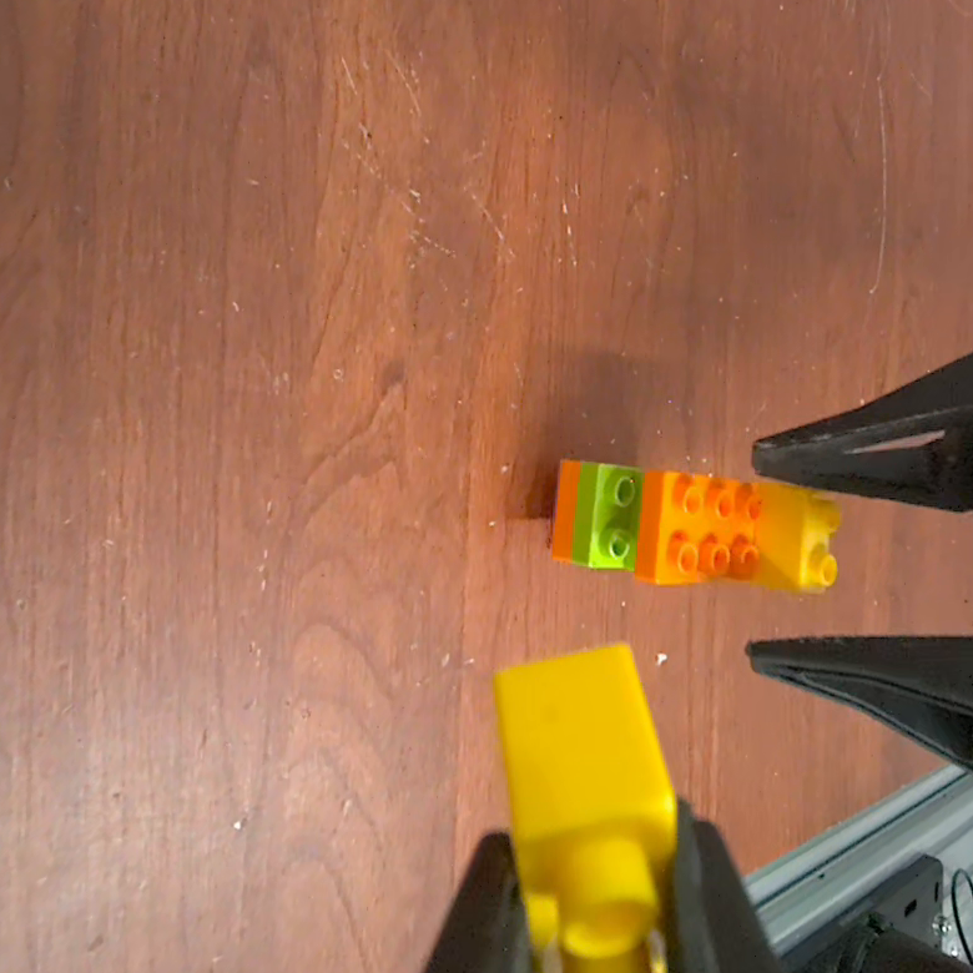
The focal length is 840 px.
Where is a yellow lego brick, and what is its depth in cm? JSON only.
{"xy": [574, 719], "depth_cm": 8.1}
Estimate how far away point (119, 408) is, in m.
0.21
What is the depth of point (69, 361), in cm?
20.4
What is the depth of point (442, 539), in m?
0.28
